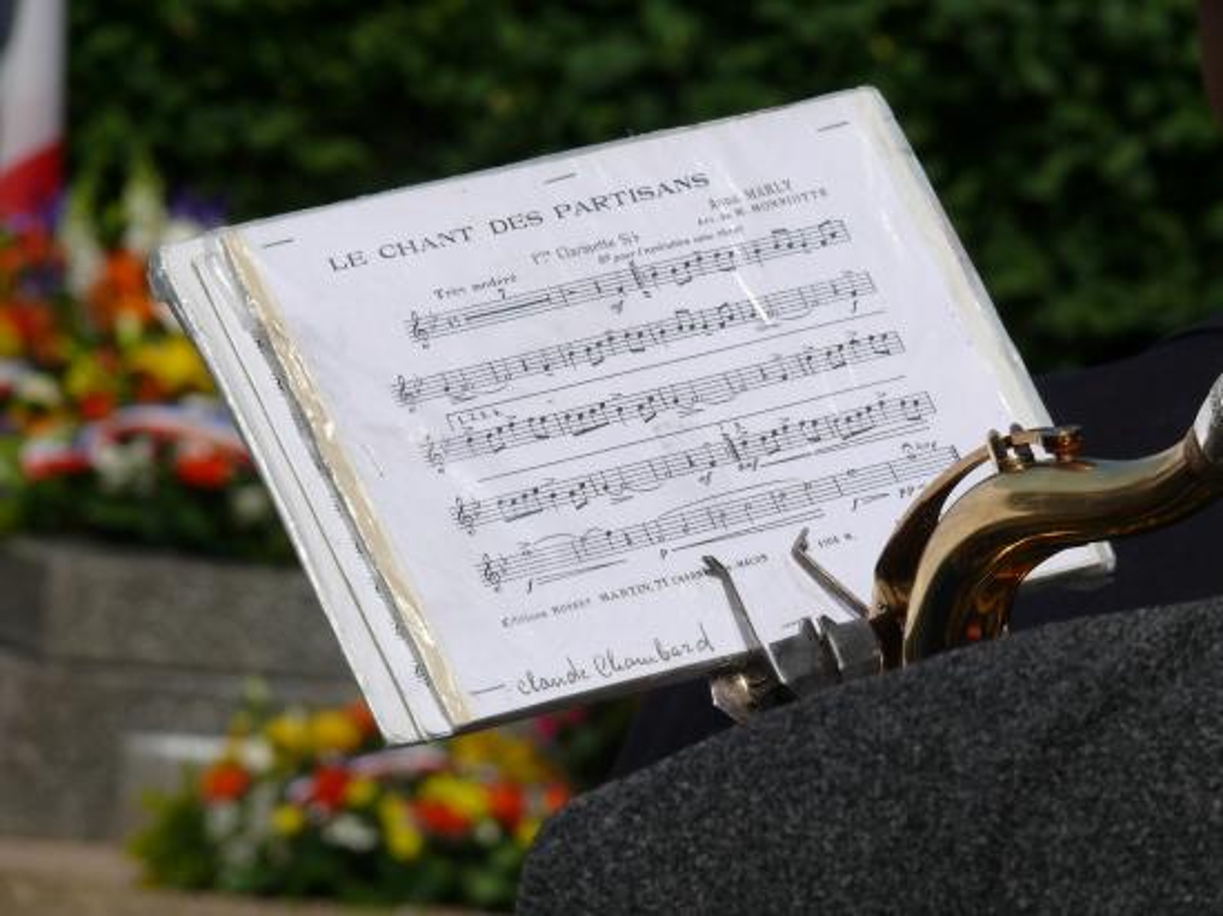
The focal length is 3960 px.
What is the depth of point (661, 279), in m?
1.055
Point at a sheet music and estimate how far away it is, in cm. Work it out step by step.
Pixel: (641, 387)
Edge pixels: (321, 434), (988, 307)
Size in pixels = sqrt((988 - 321)**2 + (434 - 307)**2) = 679 px
Physical size ~ 17.8 cm
Depth = focal length * physical size / size in pixels = 3960 * 17.8 / 679 = 103.8 cm
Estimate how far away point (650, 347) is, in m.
1.042
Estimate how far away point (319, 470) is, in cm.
101.1
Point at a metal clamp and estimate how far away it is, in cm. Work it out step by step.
Pixel: (799, 650)
Edge pixels: (710, 690), (866, 610)
Size in pixels = sqrt((866 - 710)**2 + (690 - 610)**2) = 175 px
Physical size ~ 4.3 cm
Depth = focal length * physical size / size in pixels = 3960 * 4.3 / 175 = 97.3 cm
